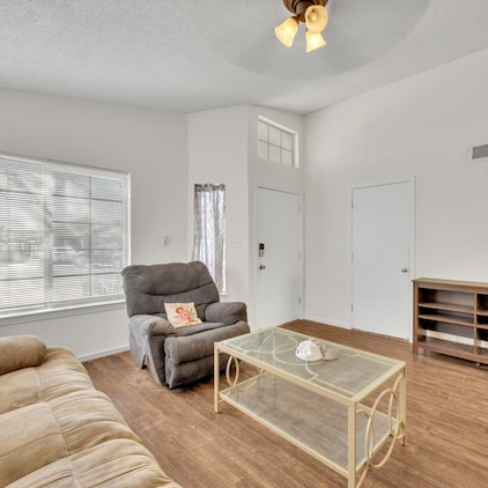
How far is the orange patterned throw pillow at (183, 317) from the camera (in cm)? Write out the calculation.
Endpoints: (167, 318), (200, 319)
True size ≈ 33.4 cm
Size in pixels = √((200 − 167)² + (319 − 318)²) = 33 px
Focal length ≈ 290 px
Distance from the camera = focal length × true size ÷ size in pixels = 290 × 33.4 ÷ 33 = 293.5 cm
